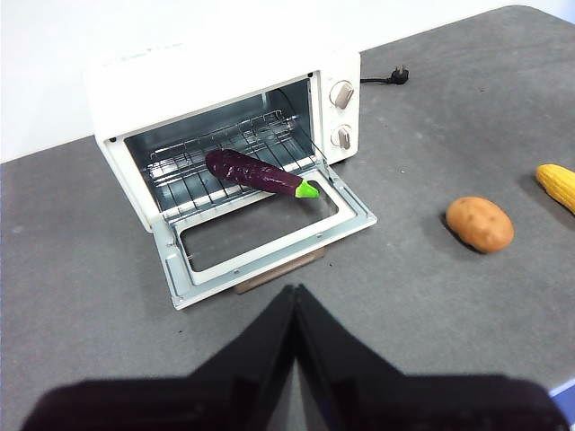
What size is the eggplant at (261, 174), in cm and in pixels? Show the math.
Real size ≈ 17.0 cm
Edge pixels: (205, 158), (317, 190)
Size in pixels = √((317 − 205)² + (190 − 158)²) = 116 px
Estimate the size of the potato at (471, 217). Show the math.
Real size ≈ 9.0 cm
Edge pixels: (450, 204), (510, 241)
Size in pixels = √((510 − 450)² + (241 − 204)²) = 70 px
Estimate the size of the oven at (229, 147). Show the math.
Real size ≈ 35.7 cm
Edge pixels: (125, 192), (359, 91)
Size in pixels = √((359 − 125)² + (192 − 91)²) = 255 px
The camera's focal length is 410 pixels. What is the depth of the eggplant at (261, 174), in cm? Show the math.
Distance from the camera = focal length × real size ÷ size in pixels = 410 × 17.0 ÷ 116 = 60.1 cm
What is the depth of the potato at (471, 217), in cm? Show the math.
Distance from the camera = focal length × real size ÷ size in pixels = 410 × 9.0 ÷ 70 = 52.7 cm
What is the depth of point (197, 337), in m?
0.520
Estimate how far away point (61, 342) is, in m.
0.532
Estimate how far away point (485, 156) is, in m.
0.694
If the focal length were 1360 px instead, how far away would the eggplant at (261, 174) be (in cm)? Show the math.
Distance from the camera = focal length × real size ÷ size in pixels = 1360 × 17.0 ÷ 116 = 199.3 cm
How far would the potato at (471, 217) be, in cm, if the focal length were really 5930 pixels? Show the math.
Distance from the camera = focal length × real size ÷ size in pixels = 5930 × 9.0 ÷ 70 = 762.4 cm
